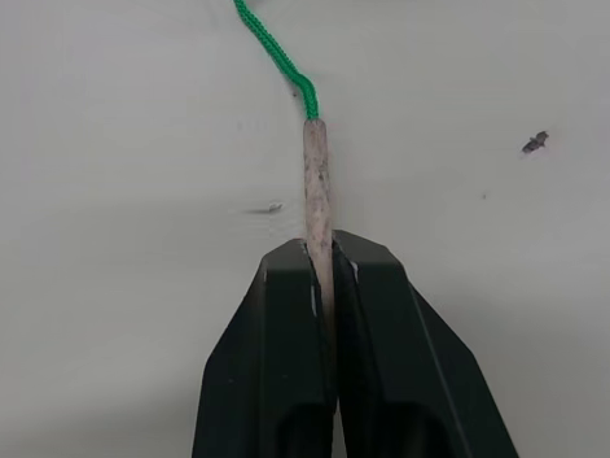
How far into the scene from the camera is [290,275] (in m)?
0.08

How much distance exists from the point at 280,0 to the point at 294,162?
41 mm

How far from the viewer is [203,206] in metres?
0.10

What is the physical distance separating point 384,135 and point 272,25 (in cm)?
3.7

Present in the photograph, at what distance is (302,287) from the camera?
7.4 cm

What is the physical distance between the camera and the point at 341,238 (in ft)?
0.30

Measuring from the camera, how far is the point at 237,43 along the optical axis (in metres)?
0.11

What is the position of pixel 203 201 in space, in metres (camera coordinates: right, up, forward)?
(-0.021, 0.006, 0.104)

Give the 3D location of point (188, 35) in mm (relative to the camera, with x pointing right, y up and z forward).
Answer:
(-27, 45, 114)

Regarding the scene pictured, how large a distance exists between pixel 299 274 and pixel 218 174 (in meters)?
0.04

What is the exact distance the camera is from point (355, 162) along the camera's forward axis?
10.5 cm

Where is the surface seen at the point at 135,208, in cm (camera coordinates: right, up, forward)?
(-3.5, 0.4, 10.3)

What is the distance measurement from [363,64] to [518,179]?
0.04 meters

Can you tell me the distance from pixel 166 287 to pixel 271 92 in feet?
0.16

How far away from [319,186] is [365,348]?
0.134ft

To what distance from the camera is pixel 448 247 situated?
0.335ft

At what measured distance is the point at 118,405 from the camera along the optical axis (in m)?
0.09

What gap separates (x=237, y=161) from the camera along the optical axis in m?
0.11
